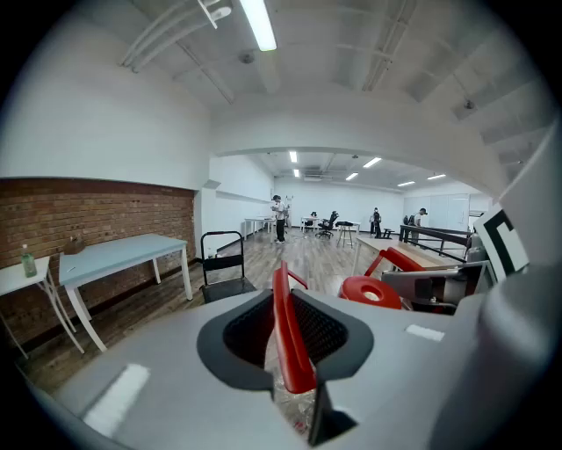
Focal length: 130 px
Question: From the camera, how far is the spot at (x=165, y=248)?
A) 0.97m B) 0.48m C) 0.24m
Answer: A) 0.97m

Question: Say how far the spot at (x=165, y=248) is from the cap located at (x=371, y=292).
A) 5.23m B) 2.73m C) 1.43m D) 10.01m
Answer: C) 1.43m

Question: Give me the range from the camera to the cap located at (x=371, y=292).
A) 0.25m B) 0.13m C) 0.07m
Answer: B) 0.13m

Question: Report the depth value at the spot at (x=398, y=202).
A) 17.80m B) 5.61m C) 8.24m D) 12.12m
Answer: B) 5.61m

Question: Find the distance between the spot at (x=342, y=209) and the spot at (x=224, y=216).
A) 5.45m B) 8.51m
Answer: A) 5.45m

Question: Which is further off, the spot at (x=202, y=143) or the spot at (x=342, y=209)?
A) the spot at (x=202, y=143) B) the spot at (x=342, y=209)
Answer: B) the spot at (x=342, y=209)

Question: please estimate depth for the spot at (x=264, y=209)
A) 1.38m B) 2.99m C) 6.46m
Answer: C) 6.46m

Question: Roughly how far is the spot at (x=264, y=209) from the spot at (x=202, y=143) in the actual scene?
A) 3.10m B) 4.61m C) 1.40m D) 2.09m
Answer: B) 4.61m

